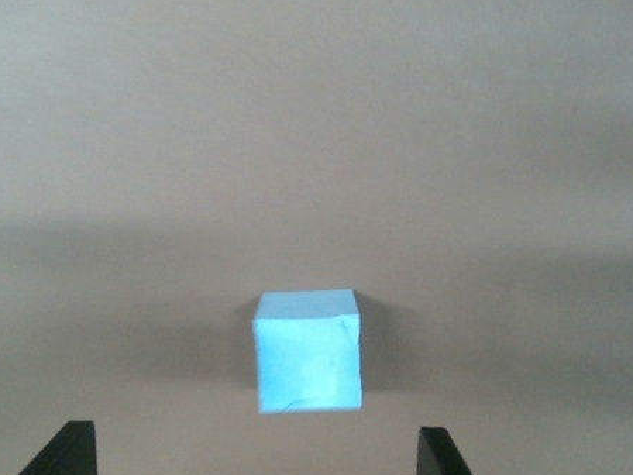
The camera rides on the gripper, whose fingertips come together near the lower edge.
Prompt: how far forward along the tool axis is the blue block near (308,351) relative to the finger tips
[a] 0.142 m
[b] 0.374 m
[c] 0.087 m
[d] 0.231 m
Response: a

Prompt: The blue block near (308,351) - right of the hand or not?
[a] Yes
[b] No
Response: a

